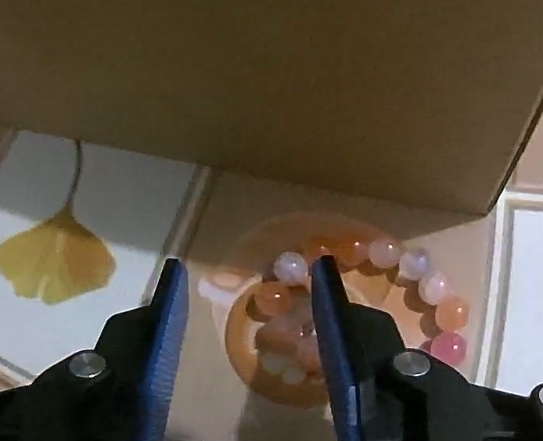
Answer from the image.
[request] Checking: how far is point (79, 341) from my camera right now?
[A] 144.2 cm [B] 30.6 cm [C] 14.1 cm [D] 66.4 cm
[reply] [C] 14.1 cm
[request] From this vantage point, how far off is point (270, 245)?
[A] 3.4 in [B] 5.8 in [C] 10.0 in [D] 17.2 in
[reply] [B] 5.8 in
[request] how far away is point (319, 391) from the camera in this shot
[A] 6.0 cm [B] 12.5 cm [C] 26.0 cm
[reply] [B] 12.5 cm
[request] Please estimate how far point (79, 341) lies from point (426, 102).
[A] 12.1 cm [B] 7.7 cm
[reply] [A] 12.1 cm
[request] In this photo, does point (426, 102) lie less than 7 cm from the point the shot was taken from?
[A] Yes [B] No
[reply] [B] No
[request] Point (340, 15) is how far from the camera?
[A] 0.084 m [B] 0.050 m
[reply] [A] 0.084 m
